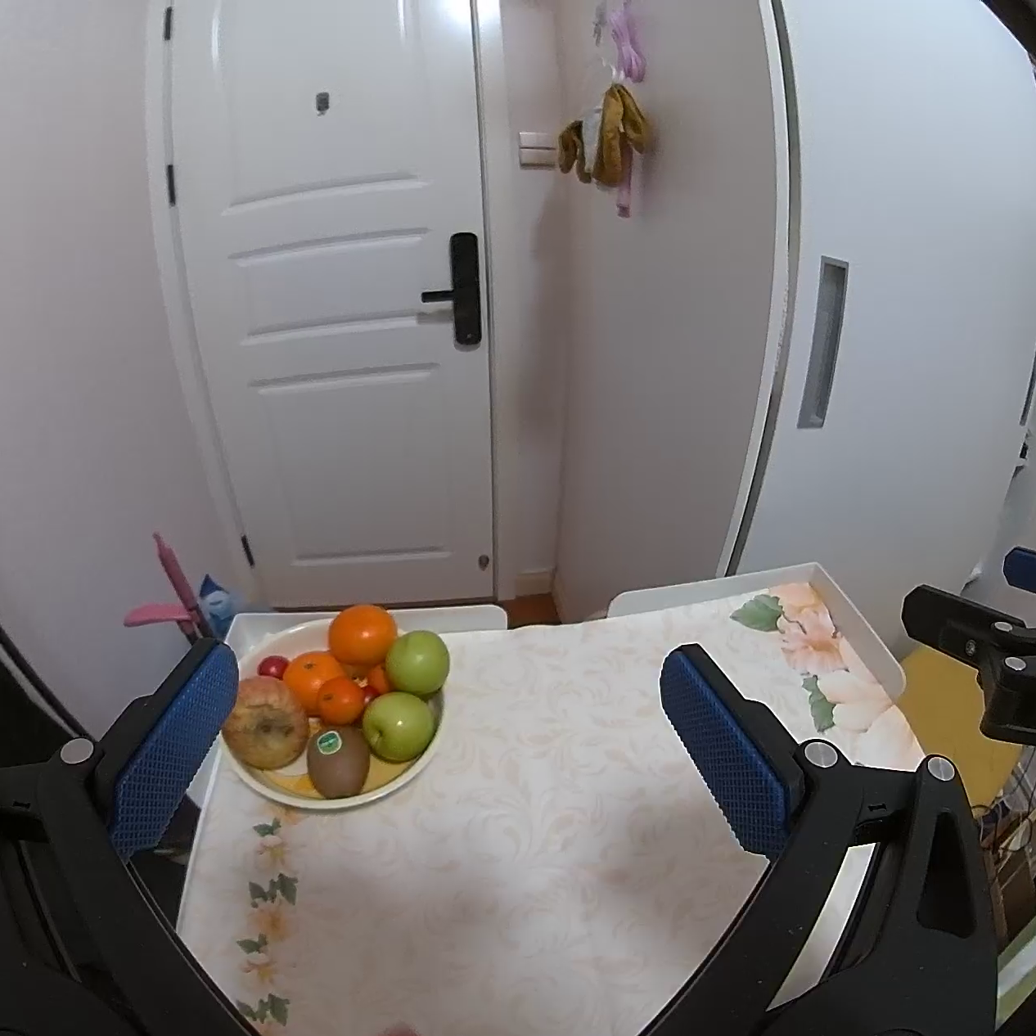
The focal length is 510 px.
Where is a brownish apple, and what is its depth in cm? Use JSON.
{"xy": [265, 722], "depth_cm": 32.1}
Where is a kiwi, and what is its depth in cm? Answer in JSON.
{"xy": [339, 759], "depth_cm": 31.7}
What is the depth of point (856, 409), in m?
0.455
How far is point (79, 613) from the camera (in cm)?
70.4
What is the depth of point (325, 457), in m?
1.302
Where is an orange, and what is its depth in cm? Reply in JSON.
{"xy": [362, 635], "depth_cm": 40.0}
